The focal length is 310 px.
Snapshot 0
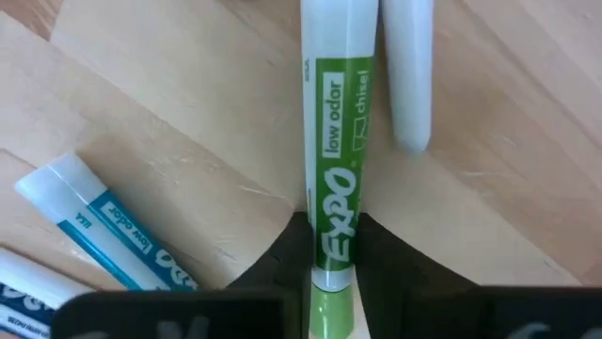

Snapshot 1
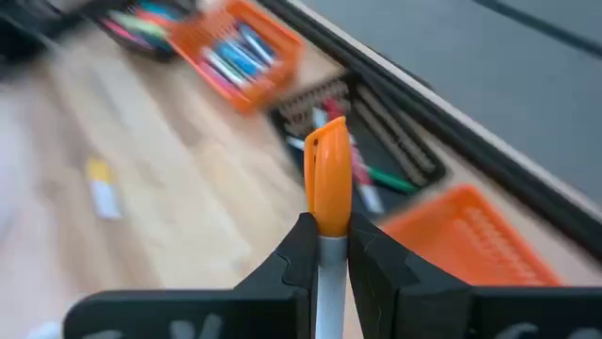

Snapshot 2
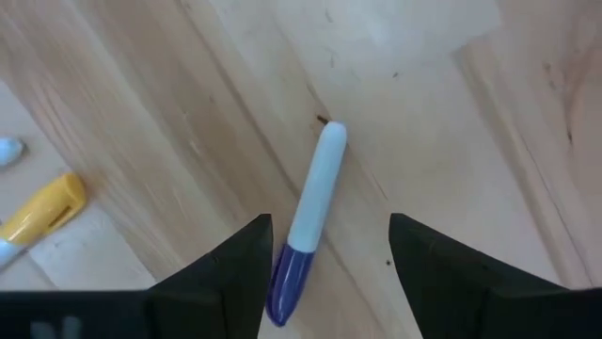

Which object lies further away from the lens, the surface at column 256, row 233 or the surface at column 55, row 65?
In terms of distance to the camera, between the surface at column 256, row 233 and the surface at column 55, row 65 the larger belongs to the surface at column 55, row 65.
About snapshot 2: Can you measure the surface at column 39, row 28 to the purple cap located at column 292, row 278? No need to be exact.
The Euclidean distance from the surface at column 39, row 28 to the purple cap located at column 292, row 278 measures 14 centimetres.
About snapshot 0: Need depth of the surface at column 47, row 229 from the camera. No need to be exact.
The surface at column 47, row 229 has a depth from the camera of 11 centimetres.
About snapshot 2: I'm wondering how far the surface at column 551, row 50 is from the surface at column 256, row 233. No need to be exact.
Measured point to point, the surface at column 256, row 233 and the surface at column 551, row 50 are 12 centimetres apart.
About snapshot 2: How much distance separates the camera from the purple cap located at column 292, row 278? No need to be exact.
In camera coordinates, the purple cap located at column 292, row 278 has a depth of 12 centimetres.
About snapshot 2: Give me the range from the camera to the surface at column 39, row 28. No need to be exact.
The surface at column 39, row 28 sits 12 centimetres from the camera.
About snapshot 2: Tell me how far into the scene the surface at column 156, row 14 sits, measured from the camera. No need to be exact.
The distance from the camera to the surface at column 156, row 14 is 11 centimetres.
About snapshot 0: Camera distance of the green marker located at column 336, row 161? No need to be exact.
The depth of the green marker located at column 336, row 161 is 8 centimetres.
